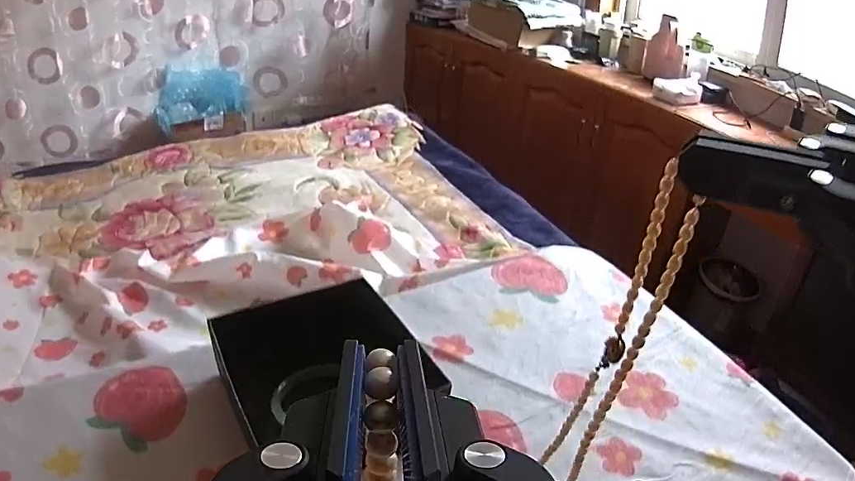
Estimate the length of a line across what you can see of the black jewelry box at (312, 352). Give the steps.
Actual span ~ 13.8 cm
Endpoints: (226, 386), (399, 320)
Apparent span = sqrt((399 - 226)**2 + (386 - 320)**2) = 185 px
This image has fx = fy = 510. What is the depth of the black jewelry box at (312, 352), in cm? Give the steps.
Distance = focal length * actual span / apparent span = 510 * 13.8 / 185 = 38.0 cm
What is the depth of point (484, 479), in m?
0.072
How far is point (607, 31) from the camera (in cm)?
166.1
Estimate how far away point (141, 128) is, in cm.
190.4
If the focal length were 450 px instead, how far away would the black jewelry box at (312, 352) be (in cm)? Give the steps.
Distance = focal length * actual span / apparent span = 450 * 13.8 / 185 = 33.6 cm
